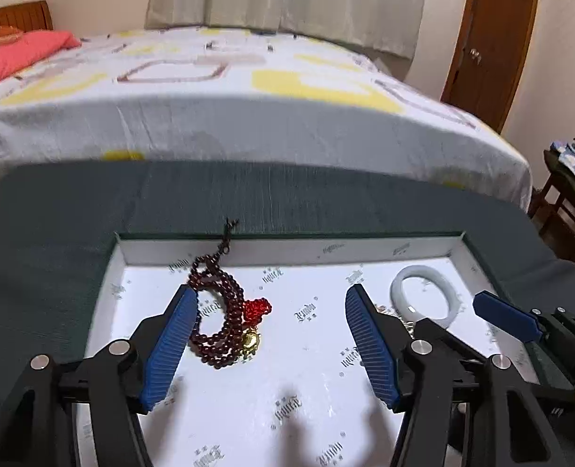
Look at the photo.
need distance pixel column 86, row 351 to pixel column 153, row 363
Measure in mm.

106

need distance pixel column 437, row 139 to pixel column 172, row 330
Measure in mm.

484

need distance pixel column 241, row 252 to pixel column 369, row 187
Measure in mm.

237

